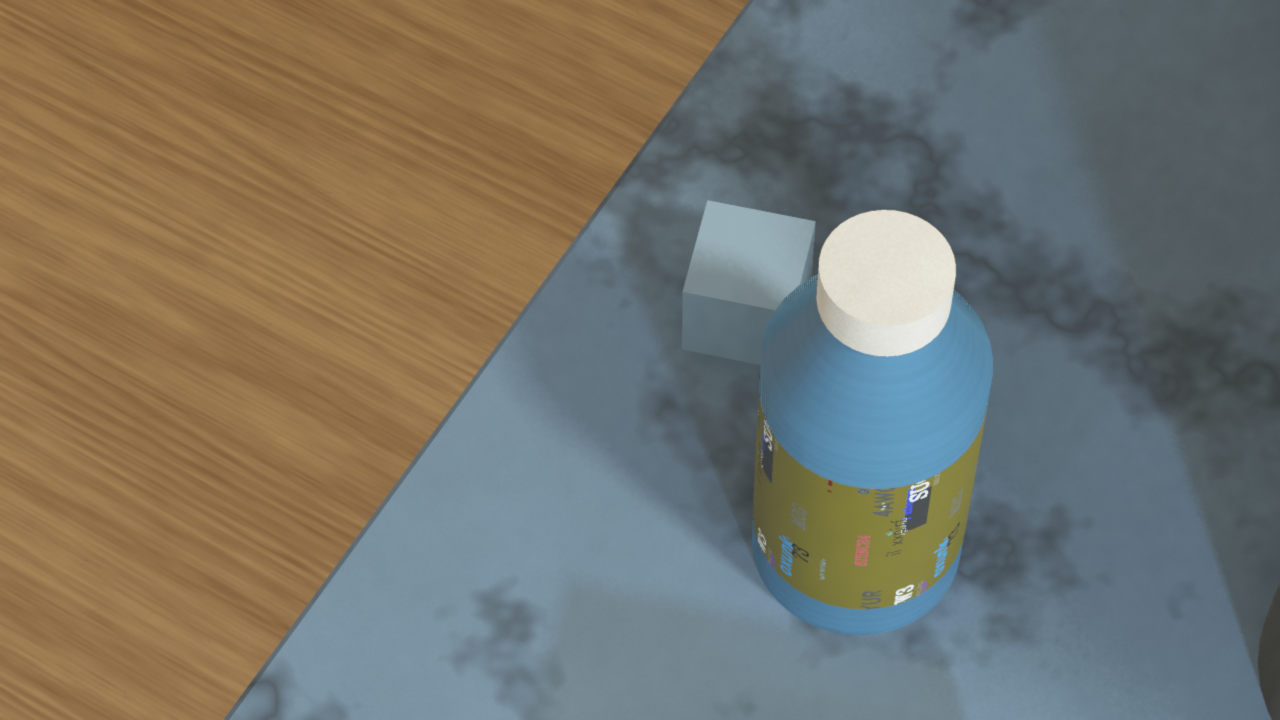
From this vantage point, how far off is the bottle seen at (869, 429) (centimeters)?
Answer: 69.2
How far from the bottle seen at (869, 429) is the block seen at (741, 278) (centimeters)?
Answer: 11.2
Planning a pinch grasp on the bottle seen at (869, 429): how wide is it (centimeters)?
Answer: 5.2
